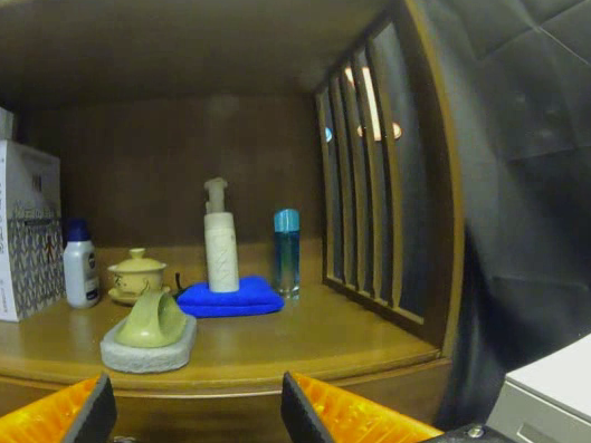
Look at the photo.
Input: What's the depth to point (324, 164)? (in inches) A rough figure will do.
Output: Around 24 in.
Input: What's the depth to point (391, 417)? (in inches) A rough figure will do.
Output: Around 4 in.
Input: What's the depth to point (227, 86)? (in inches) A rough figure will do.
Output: Around 21 in.
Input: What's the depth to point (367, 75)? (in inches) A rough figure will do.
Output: Around 16 in.
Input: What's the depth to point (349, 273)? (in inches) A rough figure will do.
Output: Around 20 in.
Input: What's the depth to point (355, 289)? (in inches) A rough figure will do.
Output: Around 19 in.
